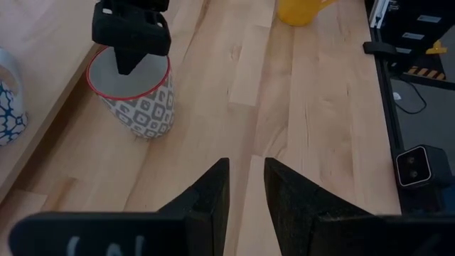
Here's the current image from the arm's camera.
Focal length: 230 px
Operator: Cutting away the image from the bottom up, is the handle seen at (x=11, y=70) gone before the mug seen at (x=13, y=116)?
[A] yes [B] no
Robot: B
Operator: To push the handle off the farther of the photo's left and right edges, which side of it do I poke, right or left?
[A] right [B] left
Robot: B
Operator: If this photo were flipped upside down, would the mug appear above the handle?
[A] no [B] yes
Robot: B
